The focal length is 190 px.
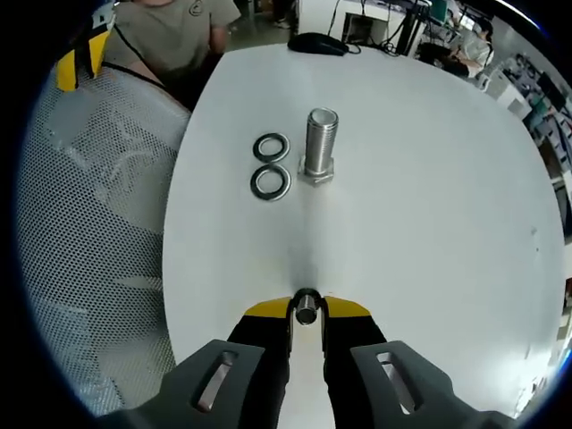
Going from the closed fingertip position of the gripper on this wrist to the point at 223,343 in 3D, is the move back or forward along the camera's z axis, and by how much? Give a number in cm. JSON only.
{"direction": "back", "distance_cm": 7.2}

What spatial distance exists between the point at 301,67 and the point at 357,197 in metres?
0.233

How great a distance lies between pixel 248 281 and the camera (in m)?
0.138

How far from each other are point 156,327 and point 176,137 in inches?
9.38

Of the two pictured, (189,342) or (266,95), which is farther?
(266,95)

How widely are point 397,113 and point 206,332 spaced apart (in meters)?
0.322

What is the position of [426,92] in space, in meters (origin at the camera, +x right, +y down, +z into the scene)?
(0.225, -0.215, 0.224)

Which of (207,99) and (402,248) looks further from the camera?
(207,99)

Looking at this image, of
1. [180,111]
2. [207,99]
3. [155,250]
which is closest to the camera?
[155,250]

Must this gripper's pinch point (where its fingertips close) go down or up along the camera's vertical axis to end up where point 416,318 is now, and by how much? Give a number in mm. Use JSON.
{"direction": "down", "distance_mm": 37}

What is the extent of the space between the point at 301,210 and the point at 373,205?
0.063m

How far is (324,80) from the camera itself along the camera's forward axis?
217 millimetres

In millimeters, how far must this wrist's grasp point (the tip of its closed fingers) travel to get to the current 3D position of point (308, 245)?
37

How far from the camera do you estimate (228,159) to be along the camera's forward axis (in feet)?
0.570

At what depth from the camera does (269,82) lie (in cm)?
21.7

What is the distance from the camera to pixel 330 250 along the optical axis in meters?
0.145

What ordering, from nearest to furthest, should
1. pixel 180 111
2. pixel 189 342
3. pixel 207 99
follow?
1. pixel 189 342
2. pixel 180 111
3. pixel 207 99

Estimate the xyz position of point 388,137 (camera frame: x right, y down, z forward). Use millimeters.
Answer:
(99, -86, 182)

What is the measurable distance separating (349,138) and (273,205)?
10.6cm

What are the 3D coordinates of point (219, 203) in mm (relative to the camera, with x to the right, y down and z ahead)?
(-72, -10, 159)

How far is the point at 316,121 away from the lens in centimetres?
10.2

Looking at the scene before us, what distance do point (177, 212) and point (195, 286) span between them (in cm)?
7.4

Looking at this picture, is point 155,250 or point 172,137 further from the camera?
point 172,137

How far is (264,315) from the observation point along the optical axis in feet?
0.266

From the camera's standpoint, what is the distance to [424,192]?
6.34 inches

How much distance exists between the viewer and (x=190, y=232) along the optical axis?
0.150m

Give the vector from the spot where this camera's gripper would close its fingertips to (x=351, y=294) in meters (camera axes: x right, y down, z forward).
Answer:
(0.029, 0.007, 0.006)
